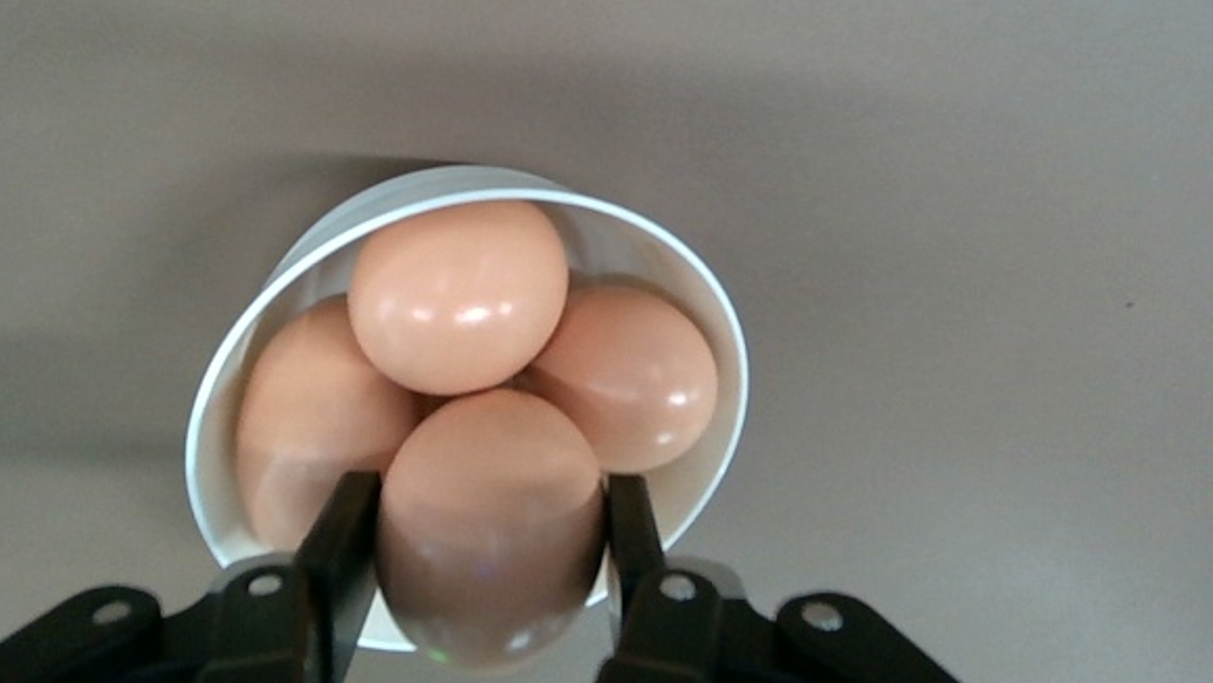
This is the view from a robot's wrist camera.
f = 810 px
Query: Could you tell me whether the egg near (491, 525) would fit into a gap 0.05 metres wide?
Options: Yes | No
Result: Yes
Query: Which is further into the scene, the white bowl near (715, 326) or the egg near (491, 525)?
Options: the egg | the white bowl
Result: the white bowl
Query: What distance separates the white bowl near (715, 326) from the egg near (491, 525)?
Options: 0.067 metres | 0.100 metres | 0.148 metres
Result: 0.067 metres
